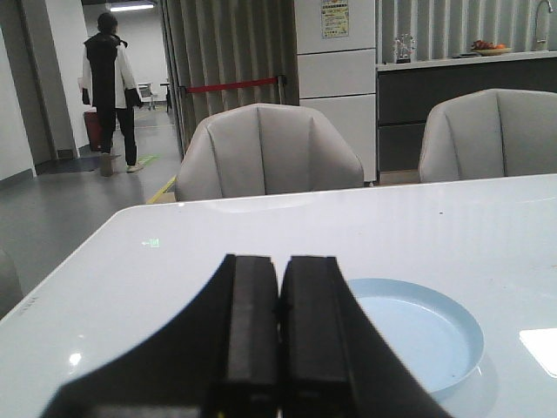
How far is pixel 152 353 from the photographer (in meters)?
0.074

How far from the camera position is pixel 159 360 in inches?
2.85

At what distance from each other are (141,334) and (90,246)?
0.314 meters

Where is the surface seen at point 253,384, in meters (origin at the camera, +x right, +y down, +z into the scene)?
(-0.004, 0.032, 0.072)

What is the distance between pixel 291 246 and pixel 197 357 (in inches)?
23.31

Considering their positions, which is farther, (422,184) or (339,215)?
(422,184)

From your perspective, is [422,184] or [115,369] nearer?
[115,369]

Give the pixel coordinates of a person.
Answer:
[109, 91]

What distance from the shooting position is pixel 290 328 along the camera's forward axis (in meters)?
0.085

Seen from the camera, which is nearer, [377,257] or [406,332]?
[406,332]

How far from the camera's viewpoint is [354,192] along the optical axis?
2.962 ft

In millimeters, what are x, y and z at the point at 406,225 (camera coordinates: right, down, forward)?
(211, 60, 708)

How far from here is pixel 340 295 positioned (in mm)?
97

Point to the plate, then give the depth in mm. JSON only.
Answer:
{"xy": [452, 348], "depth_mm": 409}

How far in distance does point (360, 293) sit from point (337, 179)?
0.641m

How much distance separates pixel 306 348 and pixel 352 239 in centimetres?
60.4

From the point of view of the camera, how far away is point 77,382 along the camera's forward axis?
0.216ft

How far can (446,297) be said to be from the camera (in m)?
0.462

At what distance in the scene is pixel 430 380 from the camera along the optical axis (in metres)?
0.372
